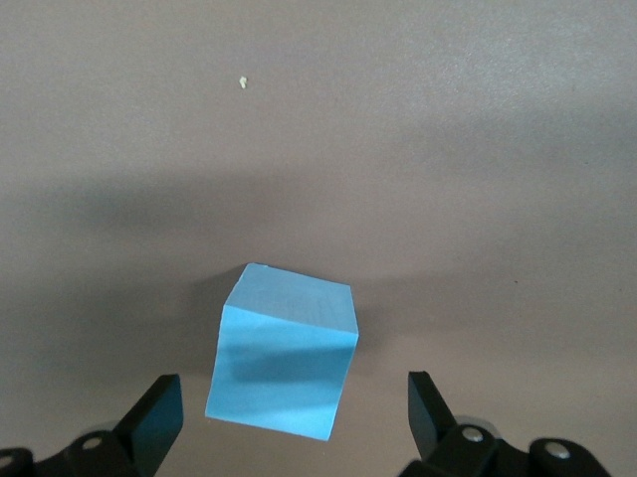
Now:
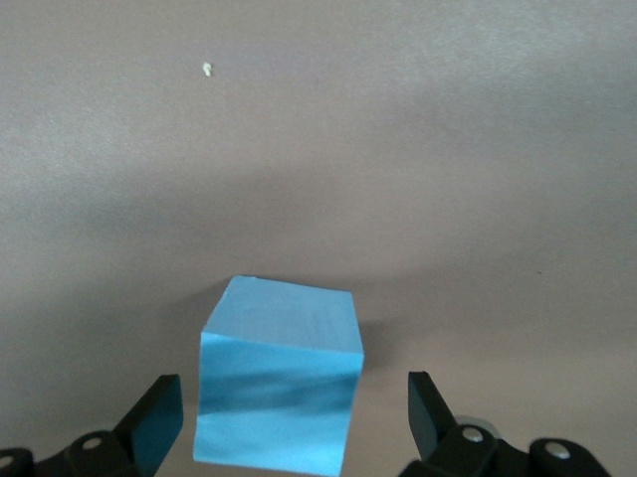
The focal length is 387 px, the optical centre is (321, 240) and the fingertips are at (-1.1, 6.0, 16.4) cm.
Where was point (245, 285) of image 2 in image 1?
[258, 271]
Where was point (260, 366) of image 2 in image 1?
[270, 338]
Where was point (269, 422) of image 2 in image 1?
[273, 387]
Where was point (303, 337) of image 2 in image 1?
[308, 317]
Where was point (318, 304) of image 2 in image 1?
[321, 292]
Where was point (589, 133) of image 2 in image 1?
[566, 164]
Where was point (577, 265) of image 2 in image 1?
[550, 278]
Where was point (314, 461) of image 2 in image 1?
[308, 425]
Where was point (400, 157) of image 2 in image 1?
[402, 171]
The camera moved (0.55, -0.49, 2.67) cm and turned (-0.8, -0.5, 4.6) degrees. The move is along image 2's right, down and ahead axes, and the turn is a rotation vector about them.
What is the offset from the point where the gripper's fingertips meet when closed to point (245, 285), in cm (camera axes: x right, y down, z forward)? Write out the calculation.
In image 1: (258, 271)
Lens distortion: small
With the camera's turn undone = (258, 271) rotated by (0.8, 0.5, -4.6) degrees = (264, 270)
Shift in x = 264 - 245 = 19 px
Pixels from centre = 264 - 321 = -57 px
Depth = (focal length · move right - pixels from centre · move ahead) / shift = (387 · 0.55 - (-57) · 2.67) / 19 = (212.85 - (-152.19)) / 19 = 365.04 / 19 = 19.2 cm
Right of the camera = (x - centre x) · depth / focal length = (245 - 321) · 19.2 / 387 = -3.8 cm
Down from the camera = (y - centre y) · depth / focal length = (285 - 240) · 19.2 / 387 = 2.2 cm
Offset = (right, down, depth) - fingertips = (-3.8, 2.2, 19.2) - (-1.1, 6.0, 16.4) = (-2.7, -3.8, 2.8) cm
If I closed now, would that point be between the fingertips? no
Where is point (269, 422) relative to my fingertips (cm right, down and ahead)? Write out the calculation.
In image 1: (273, 387)
Lens distortion: small
With the camera's turn undone = (273, 387) rotated by (0.8, 0.5, -4.6) degrees = (288, 384)
Shift in y = 384 - 422 = -38 px
Pixels from centre = 384 - 240 = 144 px
Depth = (focal length · move down - pixels from centre · move ahead) / shift = (387 · (-0.49) - 144 · 2.67) / (-38) = (-189.63 - 384.48) / (-38) = -574.11 / (-38) = 15.1 cm
Right of the camera = (x - centre x) · depth / focal length = (269 - 321) · 15.1 / 387 = -2.0 cm
Down from the camera = (y - centre y) · depth / focal length = (422 - 240) · 15.1 / 387 = 7.1 cm
Offset = (right, down, depth) - fingertips = (-2.0, 7.1, 15.1) - (-1.1, 6.0, 16.4) = (-0.9, 1.1, -1.3) cm
If I closed now, would that point be between the fingertips? maybe
